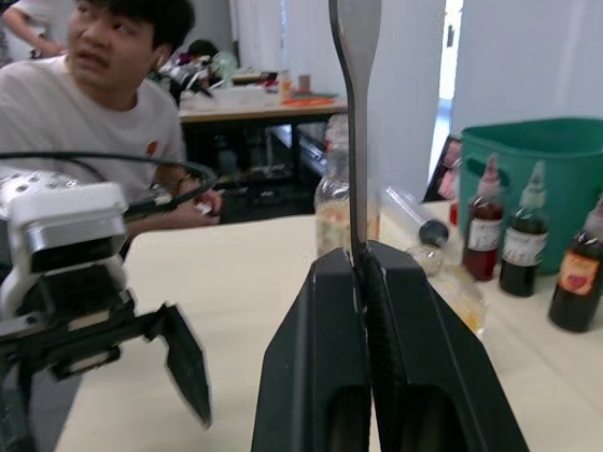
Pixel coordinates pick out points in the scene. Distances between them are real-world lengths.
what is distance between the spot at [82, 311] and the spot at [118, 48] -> Estimated: 70.8 centimeters.
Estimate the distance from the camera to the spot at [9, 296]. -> Its depth is about 23.4 centimeters.
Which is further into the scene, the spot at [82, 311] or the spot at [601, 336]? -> The spot at [601, 336], it's more distant.
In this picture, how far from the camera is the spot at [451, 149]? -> Depth: 121.7 centimeters.
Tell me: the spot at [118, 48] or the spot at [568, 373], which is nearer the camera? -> I'd say the spot at [568, 373].
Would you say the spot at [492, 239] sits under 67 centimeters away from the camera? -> Yes
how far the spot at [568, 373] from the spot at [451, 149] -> Looks like 96.2 centimeters.
